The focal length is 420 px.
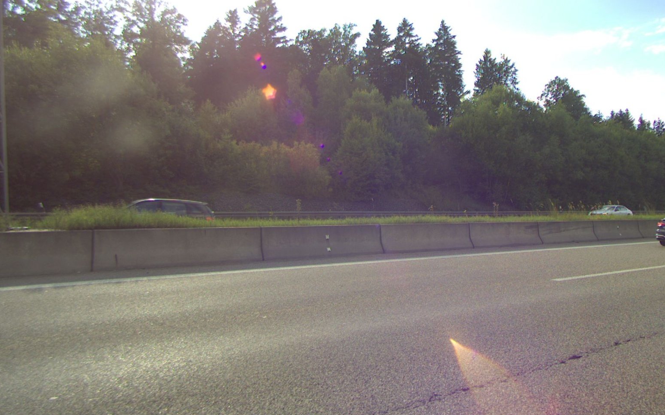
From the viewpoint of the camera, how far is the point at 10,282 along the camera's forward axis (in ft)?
24.4

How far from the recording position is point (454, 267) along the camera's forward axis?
9.12m

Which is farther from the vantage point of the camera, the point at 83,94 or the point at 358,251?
the point at 83,94

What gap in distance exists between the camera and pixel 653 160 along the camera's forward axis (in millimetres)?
57326

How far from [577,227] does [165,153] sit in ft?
90.4

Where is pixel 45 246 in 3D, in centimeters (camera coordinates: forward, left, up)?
(865, 556, -72)

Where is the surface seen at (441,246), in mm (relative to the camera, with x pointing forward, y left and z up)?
(12945, -3374, -1171)

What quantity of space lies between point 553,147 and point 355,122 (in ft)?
77.8

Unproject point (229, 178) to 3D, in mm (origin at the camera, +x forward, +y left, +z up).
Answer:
(34788, 8284, 2251)

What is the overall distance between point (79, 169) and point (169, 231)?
26272mm

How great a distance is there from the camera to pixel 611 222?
17714mm

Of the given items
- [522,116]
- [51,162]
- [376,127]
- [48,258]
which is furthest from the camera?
[522,116]

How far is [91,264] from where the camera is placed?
8867mm

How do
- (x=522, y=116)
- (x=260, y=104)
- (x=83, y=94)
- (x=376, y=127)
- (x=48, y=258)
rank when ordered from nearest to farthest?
(x=48, y=258), (x=83, y=94), (x=376, y=127), (x=522, y=116), (x=260, y=104)

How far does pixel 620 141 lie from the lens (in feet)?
182

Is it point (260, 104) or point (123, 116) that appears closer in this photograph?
point (123, 116)

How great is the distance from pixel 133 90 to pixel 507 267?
2577cm

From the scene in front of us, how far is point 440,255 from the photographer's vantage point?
36.4 ft

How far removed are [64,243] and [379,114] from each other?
131 ft

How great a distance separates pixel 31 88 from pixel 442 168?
113 feet

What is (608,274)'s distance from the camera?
8.52 m

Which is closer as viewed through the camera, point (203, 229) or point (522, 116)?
point (203, 229)

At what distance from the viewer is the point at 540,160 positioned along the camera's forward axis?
46752 mm
